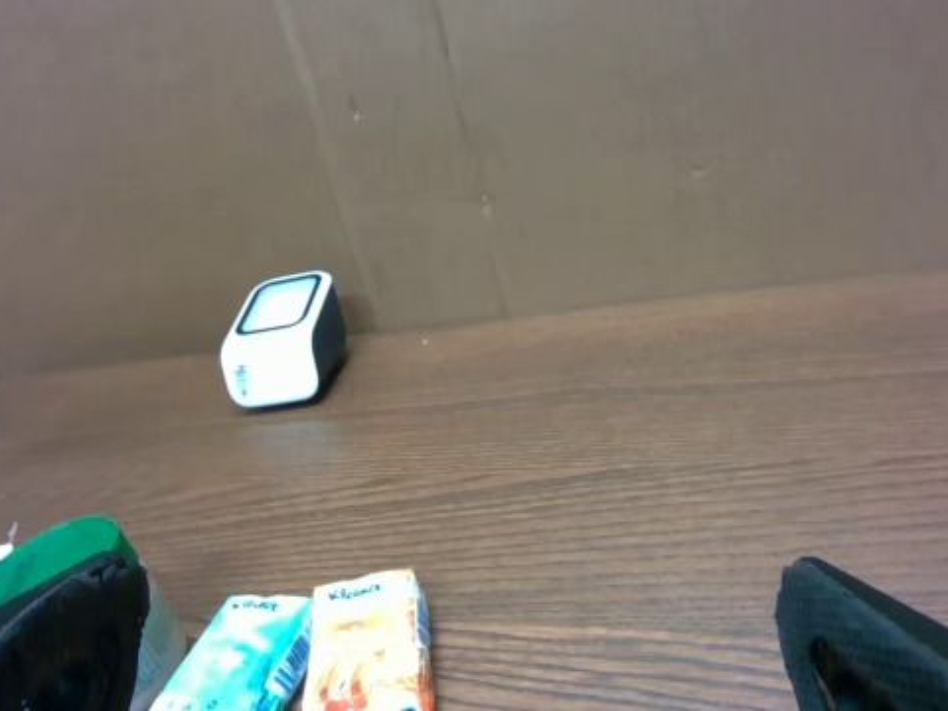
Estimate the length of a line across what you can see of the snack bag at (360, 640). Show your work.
Physical size ≈ 5.3 cm
Edge pixels: (313, 640), (429, 640)
Size in the image = 429 − 313 = 116 px
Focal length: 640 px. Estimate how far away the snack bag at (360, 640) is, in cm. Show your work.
Depth = focal length × physical size ÷ size in the image = 640 × 5.3 ÷ 116 = 29.2 cm
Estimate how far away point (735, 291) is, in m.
0.581
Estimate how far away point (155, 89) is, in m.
0.638
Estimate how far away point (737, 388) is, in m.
0.444
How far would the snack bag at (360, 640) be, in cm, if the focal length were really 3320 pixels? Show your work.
Depth = focal length × physical size ÷ size in the image = 3320 × 5.3 ÷ 116 = 151.7 cm
